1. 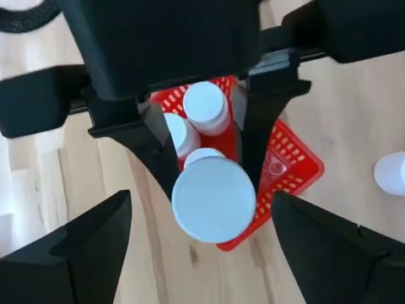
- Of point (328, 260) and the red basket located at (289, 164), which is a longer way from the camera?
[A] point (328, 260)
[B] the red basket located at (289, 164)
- [B]
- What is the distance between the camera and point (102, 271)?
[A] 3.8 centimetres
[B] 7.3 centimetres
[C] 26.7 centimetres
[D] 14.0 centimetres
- [B]
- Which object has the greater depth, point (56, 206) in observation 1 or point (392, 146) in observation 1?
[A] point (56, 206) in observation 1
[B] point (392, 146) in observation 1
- [A]
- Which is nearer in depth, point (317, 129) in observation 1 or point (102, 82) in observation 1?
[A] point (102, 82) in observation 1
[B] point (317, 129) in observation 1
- [A]
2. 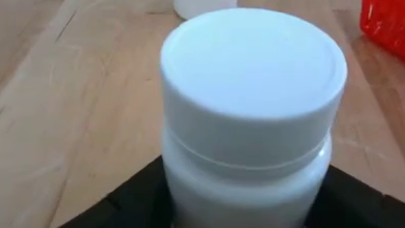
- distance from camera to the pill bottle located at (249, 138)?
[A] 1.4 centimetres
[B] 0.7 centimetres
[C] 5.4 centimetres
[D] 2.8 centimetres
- [C]
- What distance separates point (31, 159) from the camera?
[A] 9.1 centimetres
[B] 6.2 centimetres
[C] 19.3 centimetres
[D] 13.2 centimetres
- [D]
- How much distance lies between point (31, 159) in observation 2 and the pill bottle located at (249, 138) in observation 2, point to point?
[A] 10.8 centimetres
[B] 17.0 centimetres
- [A]
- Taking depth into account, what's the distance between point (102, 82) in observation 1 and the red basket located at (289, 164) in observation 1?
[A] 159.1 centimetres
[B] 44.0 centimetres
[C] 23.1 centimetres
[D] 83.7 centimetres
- [C]
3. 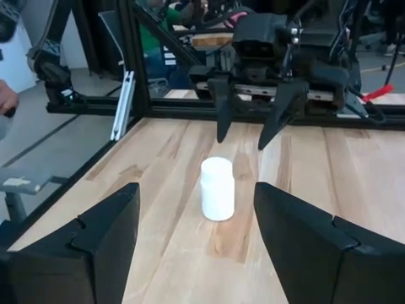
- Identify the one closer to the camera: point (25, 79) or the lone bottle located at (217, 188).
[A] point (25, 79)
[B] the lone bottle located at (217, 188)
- [B]
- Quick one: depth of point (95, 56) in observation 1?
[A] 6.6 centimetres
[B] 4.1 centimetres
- [A]
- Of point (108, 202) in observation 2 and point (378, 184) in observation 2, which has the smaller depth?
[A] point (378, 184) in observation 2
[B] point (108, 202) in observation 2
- [B]
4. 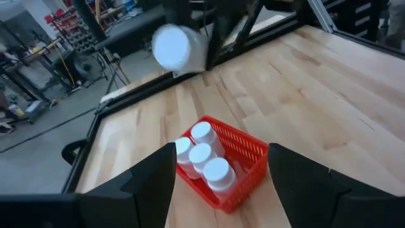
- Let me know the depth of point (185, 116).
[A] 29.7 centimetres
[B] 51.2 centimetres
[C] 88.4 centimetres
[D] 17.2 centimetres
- [B]
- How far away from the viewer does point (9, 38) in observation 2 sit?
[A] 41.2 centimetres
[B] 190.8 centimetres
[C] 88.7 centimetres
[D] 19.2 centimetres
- [D]
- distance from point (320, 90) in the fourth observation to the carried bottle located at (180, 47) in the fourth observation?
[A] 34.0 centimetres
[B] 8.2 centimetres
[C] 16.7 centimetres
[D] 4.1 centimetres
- [A]
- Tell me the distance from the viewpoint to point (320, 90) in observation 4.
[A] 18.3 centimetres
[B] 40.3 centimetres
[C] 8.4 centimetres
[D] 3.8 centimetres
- [B]
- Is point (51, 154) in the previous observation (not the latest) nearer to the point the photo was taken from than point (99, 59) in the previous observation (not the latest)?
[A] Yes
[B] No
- [A]
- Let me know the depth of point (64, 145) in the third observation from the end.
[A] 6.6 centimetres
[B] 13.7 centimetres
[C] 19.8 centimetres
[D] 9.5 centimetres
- [B]
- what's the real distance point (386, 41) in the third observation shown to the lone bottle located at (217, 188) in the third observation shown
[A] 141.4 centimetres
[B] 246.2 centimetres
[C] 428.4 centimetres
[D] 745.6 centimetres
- [C]
